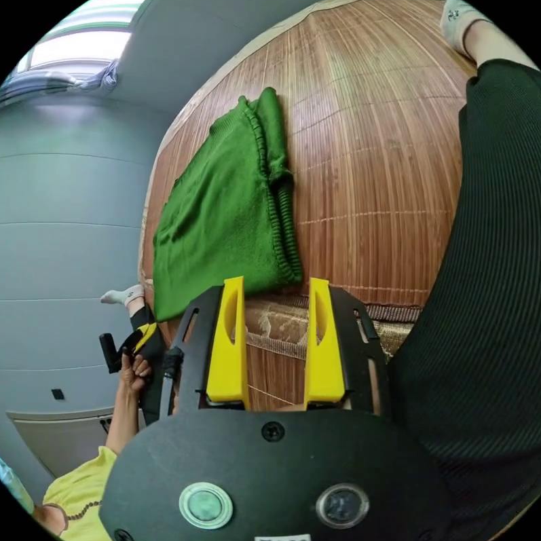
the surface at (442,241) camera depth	10.7 cm
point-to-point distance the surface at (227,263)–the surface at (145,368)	41.0 cm
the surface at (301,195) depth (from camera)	19.2 cm
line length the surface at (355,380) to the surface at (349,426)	2.2 cm
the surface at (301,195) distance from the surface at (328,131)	8.4 cm
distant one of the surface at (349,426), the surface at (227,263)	the surface at (227,263)
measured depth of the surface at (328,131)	17.6 cm
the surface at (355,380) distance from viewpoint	5.9 cm
